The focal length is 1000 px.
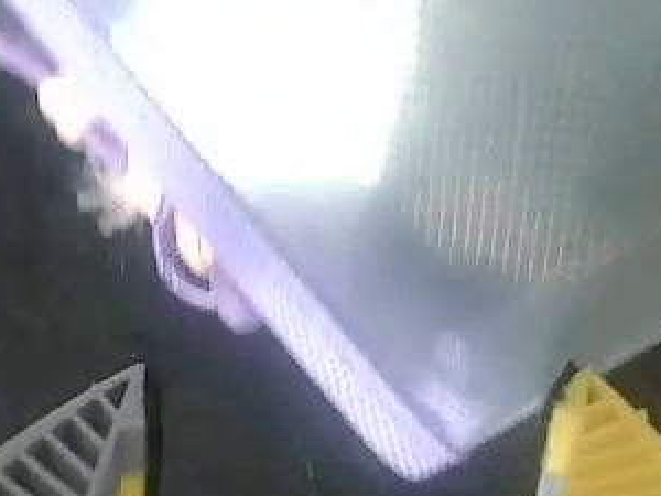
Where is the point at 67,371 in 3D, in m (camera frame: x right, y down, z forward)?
(-0.066, 0.031, 0.249)

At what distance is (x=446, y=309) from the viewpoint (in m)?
0.180

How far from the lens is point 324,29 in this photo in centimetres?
17.5

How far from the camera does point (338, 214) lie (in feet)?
0.607

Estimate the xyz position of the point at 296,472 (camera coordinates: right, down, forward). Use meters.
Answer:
(-0.007, 0.047, 0.211)

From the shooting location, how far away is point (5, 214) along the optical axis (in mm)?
248

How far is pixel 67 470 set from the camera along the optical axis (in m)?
0.108

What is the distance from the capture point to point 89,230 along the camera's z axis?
0.231 meters

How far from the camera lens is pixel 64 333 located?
0.807 feet

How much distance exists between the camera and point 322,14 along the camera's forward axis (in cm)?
17.4

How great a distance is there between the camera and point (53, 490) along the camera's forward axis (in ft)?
0.340
